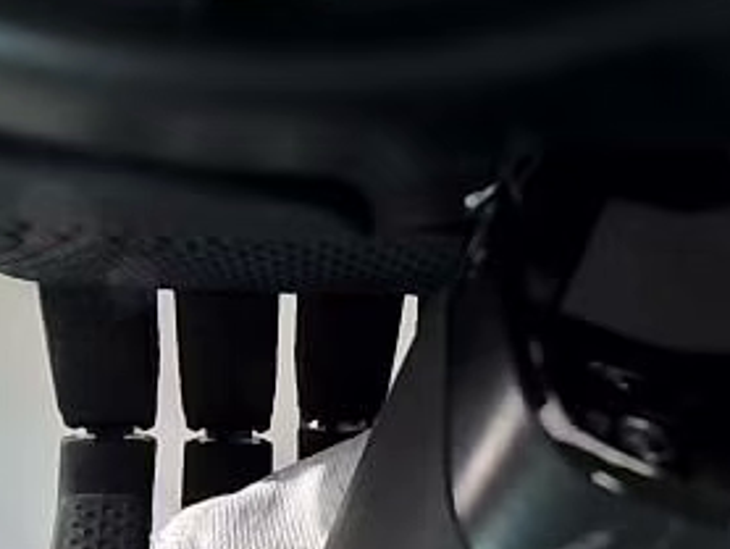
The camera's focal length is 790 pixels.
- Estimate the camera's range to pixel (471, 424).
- roughly 6.2cm
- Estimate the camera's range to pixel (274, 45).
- roughly 5.4cm
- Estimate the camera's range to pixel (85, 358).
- roughly 12.9cm
